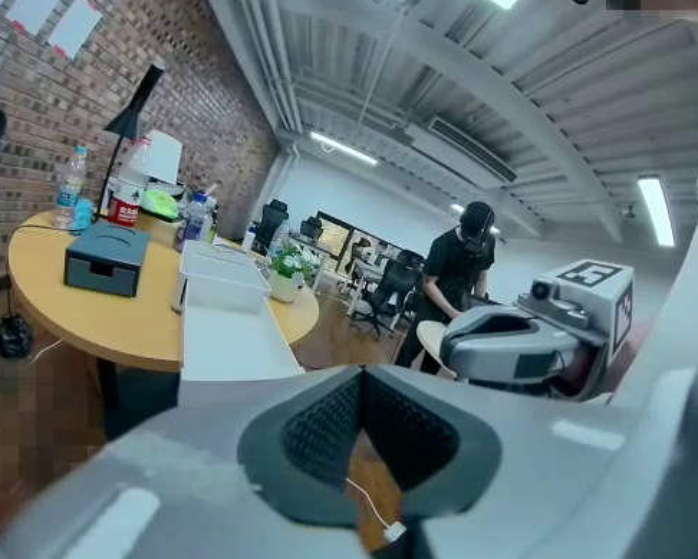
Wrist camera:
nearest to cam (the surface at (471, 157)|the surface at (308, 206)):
The surface at (471, 157).
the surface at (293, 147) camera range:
324 cm.
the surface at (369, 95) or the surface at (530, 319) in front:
The surface at (530, 319).
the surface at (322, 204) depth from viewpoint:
362 cm.
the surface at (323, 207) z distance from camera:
363 cm.
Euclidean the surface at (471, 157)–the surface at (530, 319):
292 cm.
